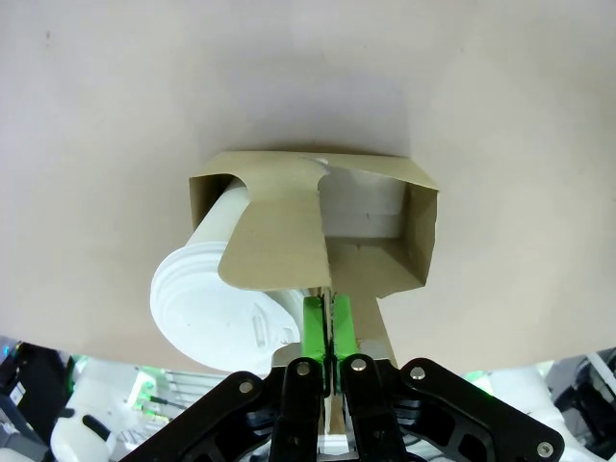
In this image, the depth of point (x=451, y=194) is roughly 12.6 inches.
As the crow flies, point (x=176, y=145) to point (x=451, y=194) is 10.6 inches.
From the viewpoint of this photo, point (x=414, y=404) is 3.7 inches away.
For point (x=430, y=395) versus point (x=174, y=293), the deeper object is point (x=174, y=293).
Comparing how far point (x=54, y=372) and point (x=188, y=63) are from the camera, the farther is point (x=54, y=372).
Seen from the camera, point (x=176, y=145) lies at a depth of 12.0 inches.
The real-world distance between point (x=414, y=404) and point (x=430, y=395) is approximately 0.3 inches.
Point (x=174, y=293) and point (x=54, y=372) sit about 81.9 inches from each other.
